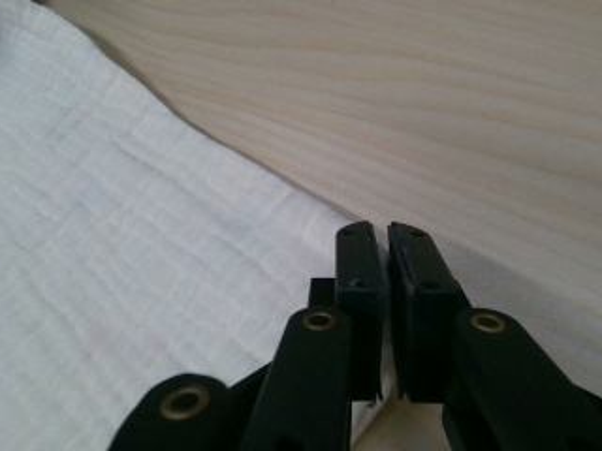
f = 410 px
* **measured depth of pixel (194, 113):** 19cm
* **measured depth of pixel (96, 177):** 18cm
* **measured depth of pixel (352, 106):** 16cm
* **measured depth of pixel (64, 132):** 20cm
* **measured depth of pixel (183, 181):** 16cm
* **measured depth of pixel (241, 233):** 13cm
